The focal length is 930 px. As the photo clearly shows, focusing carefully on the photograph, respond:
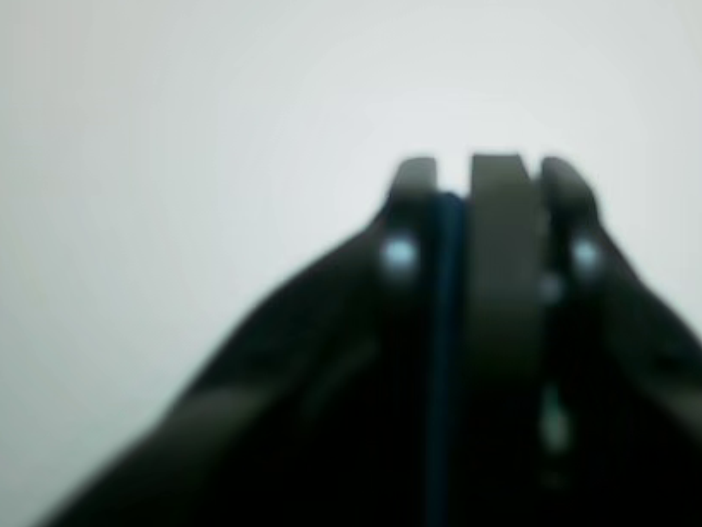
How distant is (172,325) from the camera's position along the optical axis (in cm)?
19.8

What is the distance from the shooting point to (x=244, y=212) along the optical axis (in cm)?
20.7

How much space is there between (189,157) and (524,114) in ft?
0.25

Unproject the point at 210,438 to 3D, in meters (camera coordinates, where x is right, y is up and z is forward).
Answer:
(-0.011, -0.014, 0.077)

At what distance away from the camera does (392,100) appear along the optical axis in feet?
0.70

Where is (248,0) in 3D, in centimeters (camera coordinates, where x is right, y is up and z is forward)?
(-2.4, 6.4, 23.2)

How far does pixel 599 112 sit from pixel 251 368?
0.14m

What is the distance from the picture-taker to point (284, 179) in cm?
20.9

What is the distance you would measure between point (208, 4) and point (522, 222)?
15.1 cm

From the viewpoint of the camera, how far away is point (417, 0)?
226 millimetres

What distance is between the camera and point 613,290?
9.5 centimetres

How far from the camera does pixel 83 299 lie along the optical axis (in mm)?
204

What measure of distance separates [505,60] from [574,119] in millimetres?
22

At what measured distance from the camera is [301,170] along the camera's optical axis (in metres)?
0.21

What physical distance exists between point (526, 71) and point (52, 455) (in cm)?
13.1

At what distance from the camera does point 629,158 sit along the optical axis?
0.20 metres

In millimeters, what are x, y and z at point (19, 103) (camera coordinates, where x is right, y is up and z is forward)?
(-75, 37, 228)

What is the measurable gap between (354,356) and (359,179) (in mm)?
119
